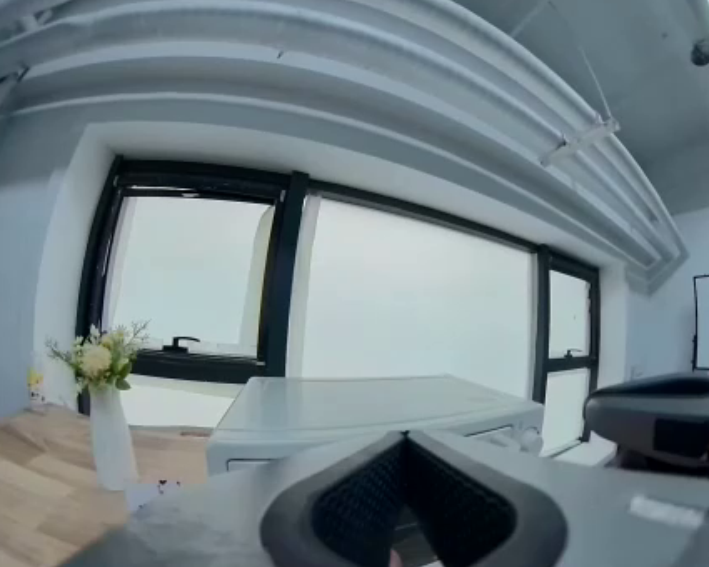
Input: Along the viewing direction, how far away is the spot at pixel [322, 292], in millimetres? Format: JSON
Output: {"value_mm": 1194}
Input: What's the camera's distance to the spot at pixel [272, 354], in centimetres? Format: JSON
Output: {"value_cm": 101.3}
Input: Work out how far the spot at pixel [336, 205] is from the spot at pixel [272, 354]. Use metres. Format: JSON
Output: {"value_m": 0.764}
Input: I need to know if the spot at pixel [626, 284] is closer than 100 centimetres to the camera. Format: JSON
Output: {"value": false}
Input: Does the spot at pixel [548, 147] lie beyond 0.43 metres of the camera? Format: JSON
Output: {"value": true}
